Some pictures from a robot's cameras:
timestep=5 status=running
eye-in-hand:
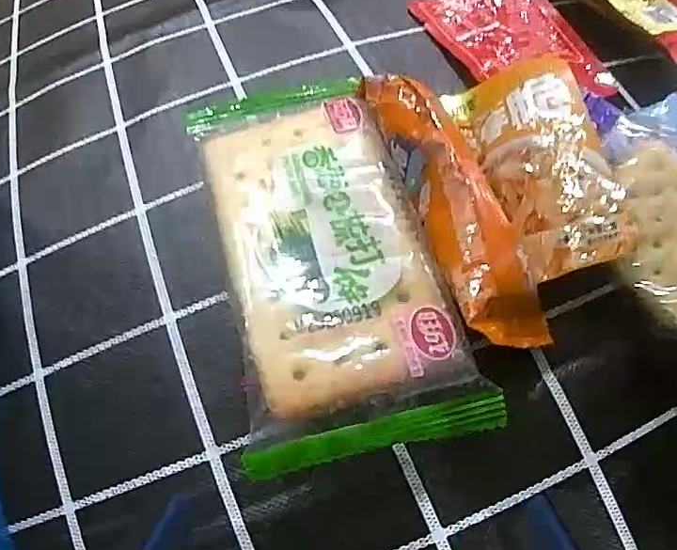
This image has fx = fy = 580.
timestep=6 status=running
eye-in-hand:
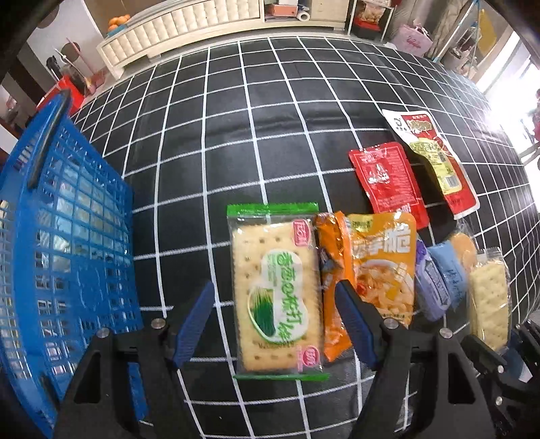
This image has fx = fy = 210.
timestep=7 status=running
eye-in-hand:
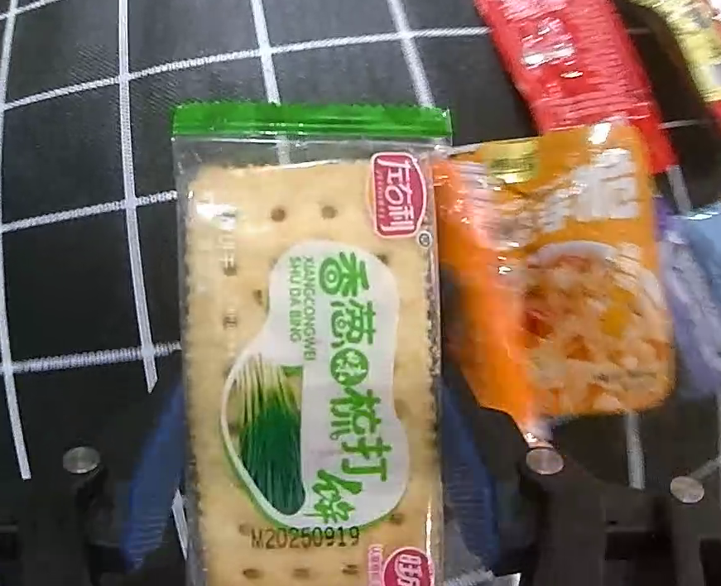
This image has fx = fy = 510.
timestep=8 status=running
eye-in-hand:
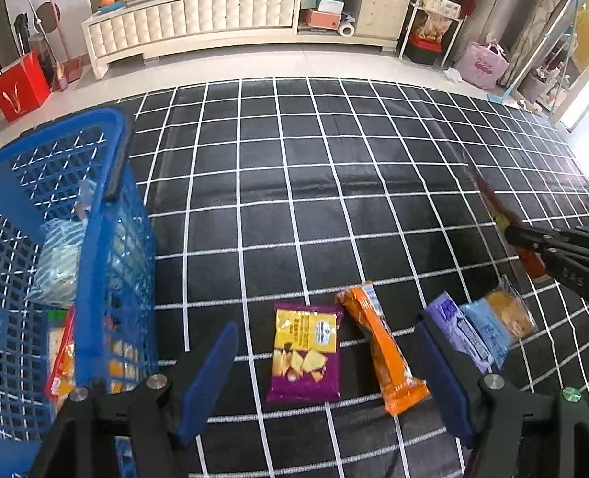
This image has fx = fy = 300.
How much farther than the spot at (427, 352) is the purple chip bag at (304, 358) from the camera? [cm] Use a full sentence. The front-to-back separation from the spot at (427, 352) back to the purple chip bag at (304, 358) is 11.4cm.
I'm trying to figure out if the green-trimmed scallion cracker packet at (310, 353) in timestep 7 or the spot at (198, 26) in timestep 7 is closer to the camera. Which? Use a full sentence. Between the green-trimmed scallion cracker packet at (310, 353) in timestep 7 and the spot at (198, 26) in timestep 7, the lens is nearest to the green-trimmed scallion cracker packet at (310, 353) in timestep 7.
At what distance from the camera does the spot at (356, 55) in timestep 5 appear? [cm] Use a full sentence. Along the camera's viewing axis, the spot at (356, 55) in timestep 5 is 23.5cm out.
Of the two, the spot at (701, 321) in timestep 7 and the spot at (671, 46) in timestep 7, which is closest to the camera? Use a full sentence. Measured from the camera, the closer of the spot at (701, 321) in timestep 7 and the spot at (671, 46) in timestep 7 is the spot at (701, 321) in timestep 7.
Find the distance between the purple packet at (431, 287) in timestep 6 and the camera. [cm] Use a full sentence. The estimated depth of the purple packet at (431, 287) in timestep 6 from the camera is 12.8cm.
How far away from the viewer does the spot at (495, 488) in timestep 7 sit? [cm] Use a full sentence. From the look of it, the spot at (495, 488) in timestep 7 is 7.8cm from the camera.
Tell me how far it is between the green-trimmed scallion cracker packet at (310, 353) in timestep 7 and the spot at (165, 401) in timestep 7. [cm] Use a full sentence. Measured in 3D, the distance from the green-trimmed scallion cracker packet at (310, 353) in timestep 7 to the spot at (165, 401) in timestep 7 is 3.1cm.
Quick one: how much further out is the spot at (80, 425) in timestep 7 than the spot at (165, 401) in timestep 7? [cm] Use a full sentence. The extra depth of the spot at (80, 425) in timestep 7 over the spot at (165, 401) in timestep 7 is 2.3cm.
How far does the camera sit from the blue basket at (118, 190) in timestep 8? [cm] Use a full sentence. Along the camera's viewing axis, the blue basket at (118, 190) in timestep 8 is 13.1cm out.
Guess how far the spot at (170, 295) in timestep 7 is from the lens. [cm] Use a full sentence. The spot at (170, 295) in timestep 7 lies at roughly 12.6cm from the camera.
